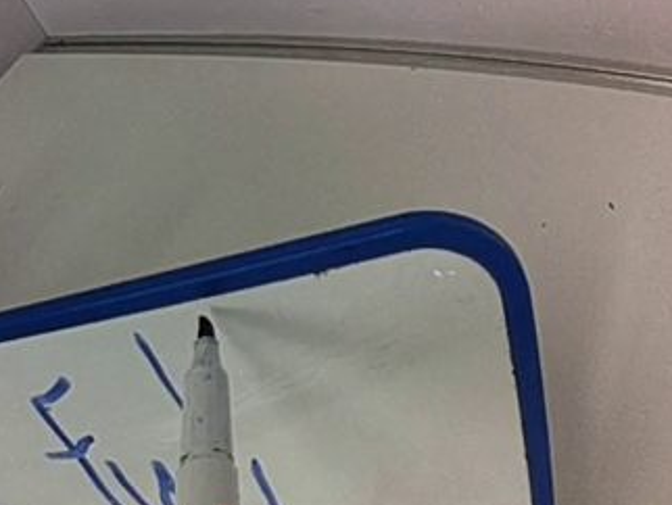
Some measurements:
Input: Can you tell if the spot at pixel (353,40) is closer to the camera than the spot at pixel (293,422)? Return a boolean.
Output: false
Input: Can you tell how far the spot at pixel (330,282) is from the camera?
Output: 13 cm
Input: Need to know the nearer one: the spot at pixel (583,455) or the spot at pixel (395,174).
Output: the spot at pixel (583,455)
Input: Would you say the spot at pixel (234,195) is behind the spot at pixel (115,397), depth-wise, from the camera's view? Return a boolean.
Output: true
